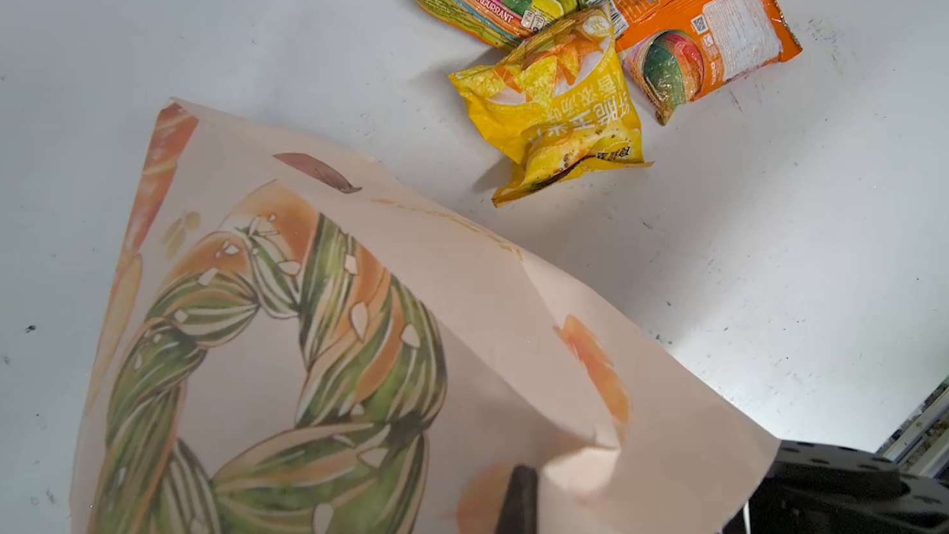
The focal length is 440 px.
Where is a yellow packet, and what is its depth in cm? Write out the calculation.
Pixel: (551, 106)
Edges: (477, 127), (625, 84)
Apparent size = √((625 - 477)² + (127 - 84)²) = 154 px
True size ≈ 10.8 cm
Depth = focal length × true size / apparent size = 440 × 10.8 / 154 = 30.9 cm
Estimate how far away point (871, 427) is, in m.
0.330
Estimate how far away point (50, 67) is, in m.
0.343
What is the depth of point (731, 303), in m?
0.339
